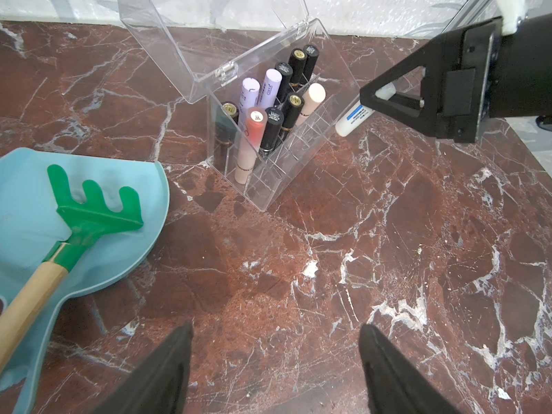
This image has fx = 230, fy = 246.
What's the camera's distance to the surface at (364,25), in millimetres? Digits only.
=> 513
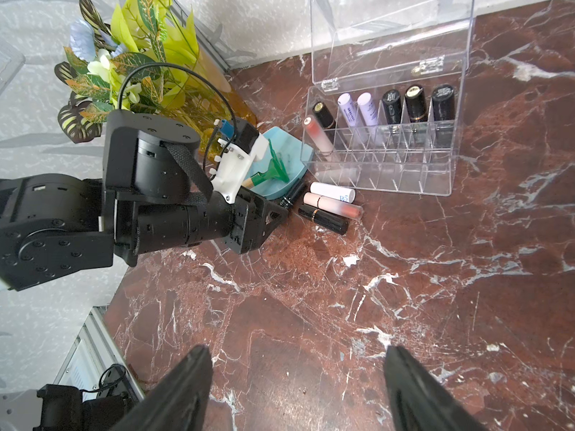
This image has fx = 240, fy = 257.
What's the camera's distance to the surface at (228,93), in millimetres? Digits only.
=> 495
